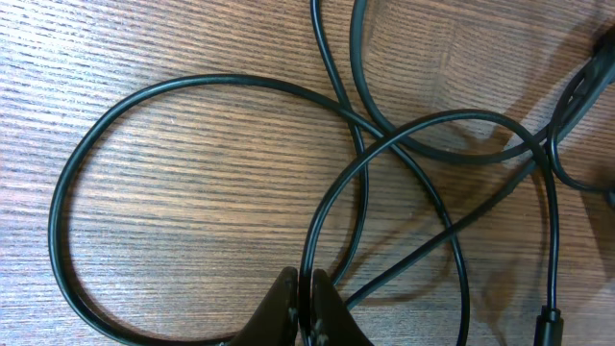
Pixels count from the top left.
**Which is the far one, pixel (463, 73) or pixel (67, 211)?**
Pixel (463, 73).

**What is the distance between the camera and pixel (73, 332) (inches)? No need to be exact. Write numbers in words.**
Five inches.

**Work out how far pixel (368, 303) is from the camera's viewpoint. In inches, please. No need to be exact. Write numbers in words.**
Six inches.

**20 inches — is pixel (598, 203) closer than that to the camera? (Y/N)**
Y.

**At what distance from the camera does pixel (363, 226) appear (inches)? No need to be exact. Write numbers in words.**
Five inches.

